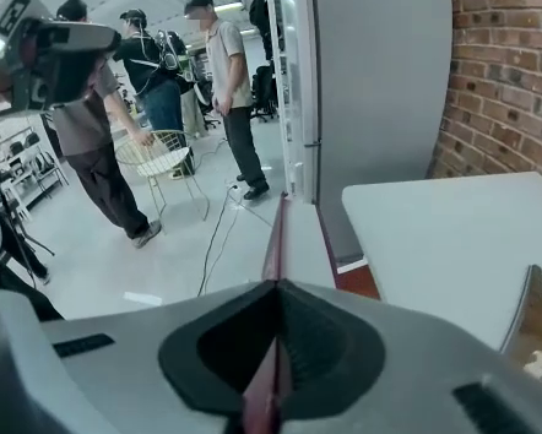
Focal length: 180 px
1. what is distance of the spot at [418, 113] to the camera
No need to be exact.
around 46 centimeters
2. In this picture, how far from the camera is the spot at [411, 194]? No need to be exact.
around 24 centimeters
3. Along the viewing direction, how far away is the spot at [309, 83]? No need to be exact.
around 42 centimeters
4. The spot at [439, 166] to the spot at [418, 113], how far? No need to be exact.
around 29 centimeters
